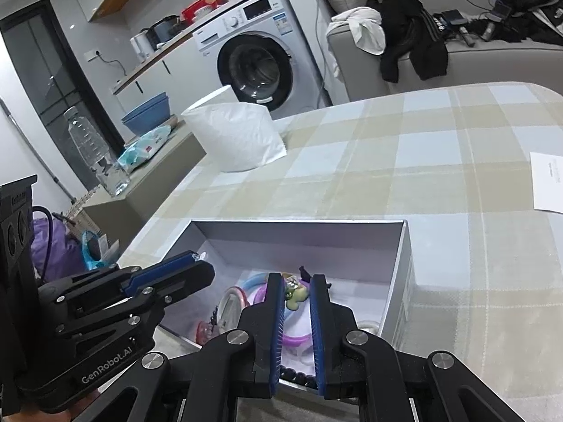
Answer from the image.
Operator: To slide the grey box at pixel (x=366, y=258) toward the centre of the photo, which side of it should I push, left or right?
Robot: Right
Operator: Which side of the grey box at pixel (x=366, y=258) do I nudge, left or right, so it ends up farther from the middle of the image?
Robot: Left
